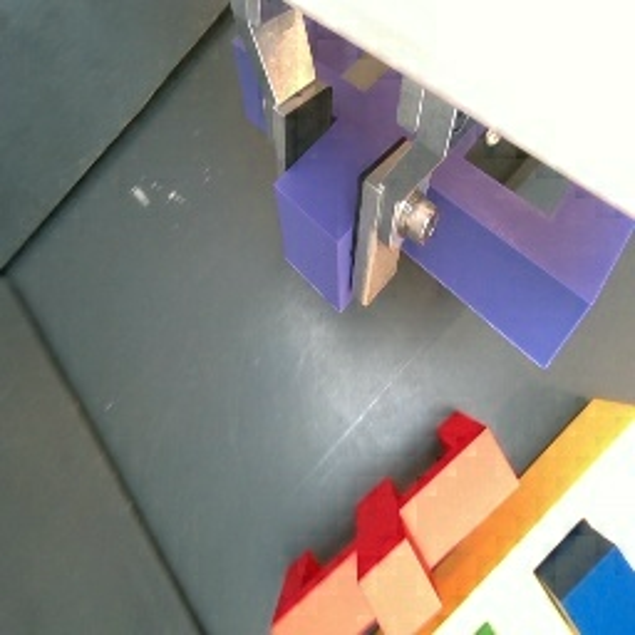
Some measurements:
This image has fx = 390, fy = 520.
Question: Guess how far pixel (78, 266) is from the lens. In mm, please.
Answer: 323 millimeters

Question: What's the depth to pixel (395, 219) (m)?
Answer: 0.117 meters

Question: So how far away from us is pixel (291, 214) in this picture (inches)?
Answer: 5.6 inches

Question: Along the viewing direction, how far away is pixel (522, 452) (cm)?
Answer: 28.4 centimeters

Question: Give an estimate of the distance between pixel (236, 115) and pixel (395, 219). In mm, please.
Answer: 241 millimeters

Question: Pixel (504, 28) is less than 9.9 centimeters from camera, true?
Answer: Yep

